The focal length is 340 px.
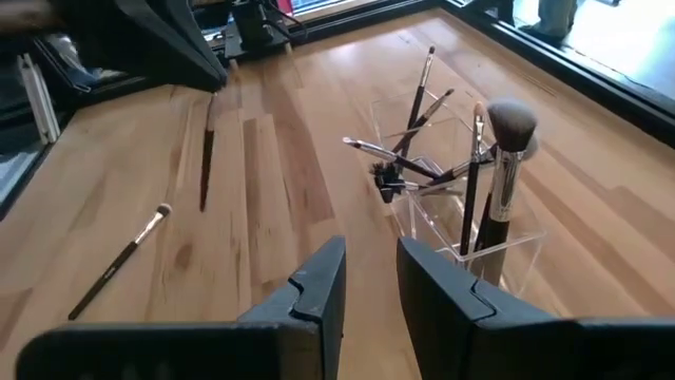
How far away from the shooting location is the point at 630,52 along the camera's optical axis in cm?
202.3

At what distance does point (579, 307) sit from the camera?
0.774ft

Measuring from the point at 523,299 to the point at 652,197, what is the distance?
154 mm

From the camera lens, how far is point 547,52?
0.455 meters

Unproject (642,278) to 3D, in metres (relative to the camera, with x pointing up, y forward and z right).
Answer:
(-0.063, 0.243, 0.213)

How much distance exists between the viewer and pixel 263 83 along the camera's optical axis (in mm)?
574

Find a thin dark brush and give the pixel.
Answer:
(208, 153)

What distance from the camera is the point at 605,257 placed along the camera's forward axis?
0.846 feet

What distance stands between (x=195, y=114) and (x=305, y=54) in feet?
0.746

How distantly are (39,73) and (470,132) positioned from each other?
0.700 meters

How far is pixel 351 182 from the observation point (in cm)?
36.7

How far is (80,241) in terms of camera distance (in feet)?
1.234

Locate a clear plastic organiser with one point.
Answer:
(445,229)

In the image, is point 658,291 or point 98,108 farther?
point 98,108

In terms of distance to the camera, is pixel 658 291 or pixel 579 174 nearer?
pixel 658 291

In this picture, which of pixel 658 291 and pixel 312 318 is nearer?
pixel 312 318

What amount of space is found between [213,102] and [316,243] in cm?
35.8

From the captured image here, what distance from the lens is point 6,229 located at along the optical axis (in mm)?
414

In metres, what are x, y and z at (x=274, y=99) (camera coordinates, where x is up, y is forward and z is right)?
(0.139, 0.528, -0.107)
